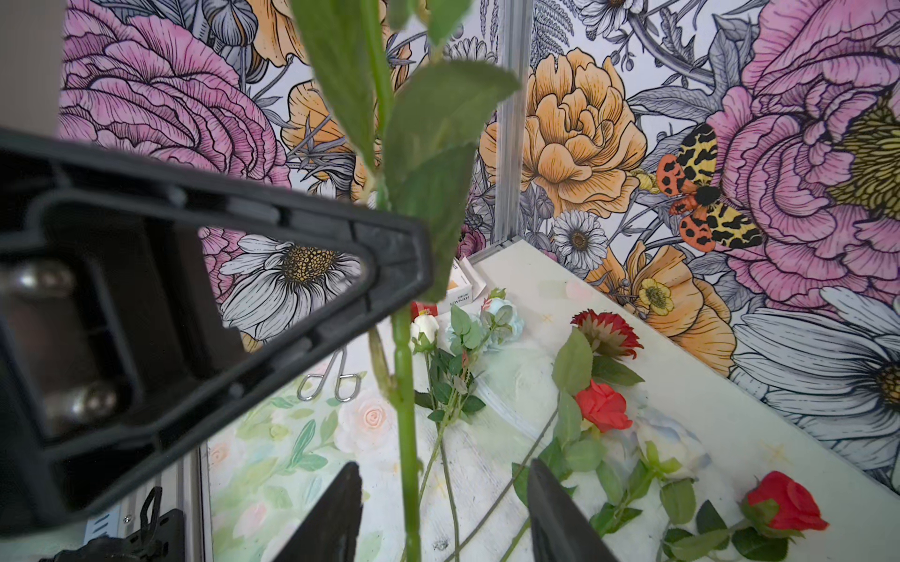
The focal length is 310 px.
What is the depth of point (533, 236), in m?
0.72
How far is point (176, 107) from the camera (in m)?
0.36
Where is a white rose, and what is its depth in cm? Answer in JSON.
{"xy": [679, 446], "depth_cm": 36.3}
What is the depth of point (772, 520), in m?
0.33
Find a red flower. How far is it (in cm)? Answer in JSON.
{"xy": [601, 403], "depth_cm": 41.3}
